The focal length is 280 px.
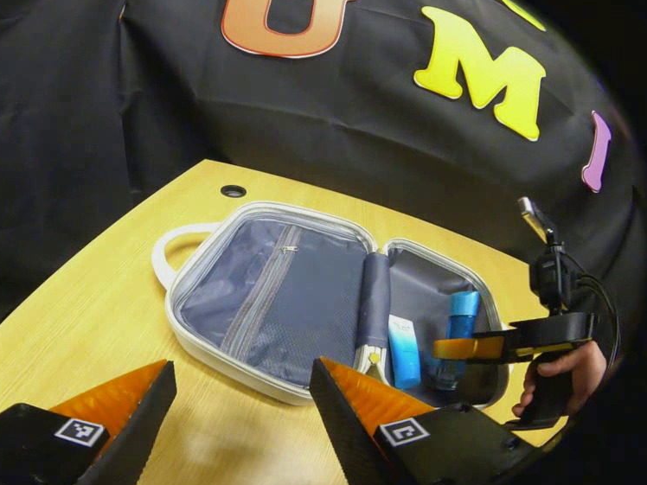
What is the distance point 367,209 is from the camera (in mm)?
616

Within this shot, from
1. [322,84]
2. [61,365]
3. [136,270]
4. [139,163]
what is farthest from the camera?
[139,163]

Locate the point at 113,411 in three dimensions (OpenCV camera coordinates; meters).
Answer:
(-0.074, 0.075, 0.062)

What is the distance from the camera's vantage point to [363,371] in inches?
8.47

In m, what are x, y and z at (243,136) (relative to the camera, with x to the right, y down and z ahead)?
(-0.167, -0.275, 0.558)

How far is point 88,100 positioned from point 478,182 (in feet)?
3.00

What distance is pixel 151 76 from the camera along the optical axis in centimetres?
43.2

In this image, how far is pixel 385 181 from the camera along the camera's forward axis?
0.61m

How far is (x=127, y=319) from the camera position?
22.8 centimetres

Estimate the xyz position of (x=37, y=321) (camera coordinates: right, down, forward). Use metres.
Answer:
(-0.309, 0.103, 0.166)

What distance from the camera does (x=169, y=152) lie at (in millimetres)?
575

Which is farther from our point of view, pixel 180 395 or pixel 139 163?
pixel 139 163

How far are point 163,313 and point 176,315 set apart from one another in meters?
0.07

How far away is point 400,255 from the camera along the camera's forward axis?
41.9cm

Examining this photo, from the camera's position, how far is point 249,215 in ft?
1.15

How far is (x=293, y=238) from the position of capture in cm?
36.2

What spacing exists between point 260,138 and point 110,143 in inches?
14.34

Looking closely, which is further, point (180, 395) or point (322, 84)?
point (322, 84)

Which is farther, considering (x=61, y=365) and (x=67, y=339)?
(x=67, y=339)

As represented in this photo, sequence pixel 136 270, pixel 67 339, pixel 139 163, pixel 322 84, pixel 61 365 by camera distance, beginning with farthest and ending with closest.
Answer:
pixel 139 163
pixel 322 84
pixel 136 270
pixel 67 339
pixel 61 365

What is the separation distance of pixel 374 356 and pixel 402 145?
1.625 ft

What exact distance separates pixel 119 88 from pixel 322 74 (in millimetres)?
464

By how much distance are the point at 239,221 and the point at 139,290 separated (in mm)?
158
